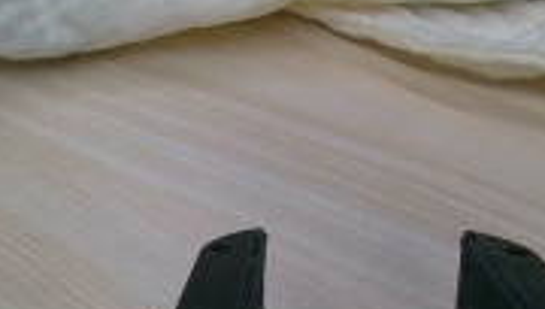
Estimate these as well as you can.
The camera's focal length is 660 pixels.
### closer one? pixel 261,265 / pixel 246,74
pixel 261,265

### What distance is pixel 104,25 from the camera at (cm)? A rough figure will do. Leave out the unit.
19

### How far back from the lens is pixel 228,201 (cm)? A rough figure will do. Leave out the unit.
16

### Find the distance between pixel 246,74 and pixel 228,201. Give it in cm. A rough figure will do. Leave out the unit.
4

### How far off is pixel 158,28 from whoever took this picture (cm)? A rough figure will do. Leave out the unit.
19

